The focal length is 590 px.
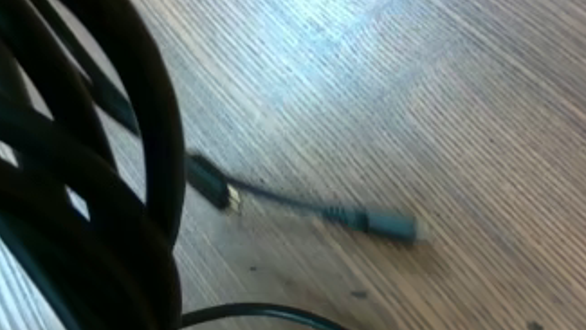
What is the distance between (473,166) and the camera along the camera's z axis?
10.06 inches

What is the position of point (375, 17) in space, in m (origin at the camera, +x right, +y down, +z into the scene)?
(0.037, -0.068, 0.285)

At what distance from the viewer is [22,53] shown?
80 mm

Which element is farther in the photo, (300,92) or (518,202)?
(300,92)

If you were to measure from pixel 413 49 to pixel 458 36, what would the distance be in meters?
0.019

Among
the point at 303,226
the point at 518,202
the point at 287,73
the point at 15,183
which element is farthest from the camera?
the point at 287,73

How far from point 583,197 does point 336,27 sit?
0.426ft

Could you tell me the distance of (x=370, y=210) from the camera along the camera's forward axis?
0.263 m

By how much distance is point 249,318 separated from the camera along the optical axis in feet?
0.882

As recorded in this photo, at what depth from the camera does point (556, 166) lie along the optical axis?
0.246m

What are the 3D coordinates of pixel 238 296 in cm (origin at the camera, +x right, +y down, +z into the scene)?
(-2.6, 6.3, 27.3)

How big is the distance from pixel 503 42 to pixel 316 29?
3.29 inches

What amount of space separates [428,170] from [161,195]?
18.3cm

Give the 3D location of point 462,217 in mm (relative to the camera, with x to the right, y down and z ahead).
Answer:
(69, 22, 252)

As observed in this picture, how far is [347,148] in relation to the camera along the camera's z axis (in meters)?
0.274

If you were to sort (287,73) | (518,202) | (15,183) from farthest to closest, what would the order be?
(287,73) > (518,202) > (15,183)

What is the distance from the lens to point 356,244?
262 mm

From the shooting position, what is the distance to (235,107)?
0.297 metres

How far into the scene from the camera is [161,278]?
0.302ft

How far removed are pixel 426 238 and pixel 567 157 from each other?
0.203 feet

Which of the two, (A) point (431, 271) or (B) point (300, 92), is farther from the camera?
(B) point (300, 92)

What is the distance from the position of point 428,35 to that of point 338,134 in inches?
2.29

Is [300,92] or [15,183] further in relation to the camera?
[300,92]
